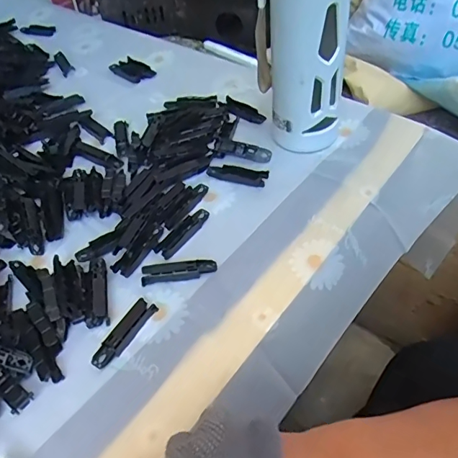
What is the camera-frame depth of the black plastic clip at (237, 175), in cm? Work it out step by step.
Opposite edges: (207, 169), (267, 178)
True size across the view ≈ 6.3 cm
Size in the image = √((267 - 207)² + (178 - 169)²) = 61 px
Focal length ≈ 470 px
Distance = focal length · true size / size in the image = 470 · 6.3 / 61 = 48.5 cm
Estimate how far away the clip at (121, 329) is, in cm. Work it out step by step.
Opposite edges: (153, 303), (98, 368)
True size across the view ≈ 6.8 cm
Size in the image = √((153 - 98)² + (368 - 303)²) = 85 px
Distance = focal length · true size / size in the image = 470 · 6.8 / 85 = 37.6 cm
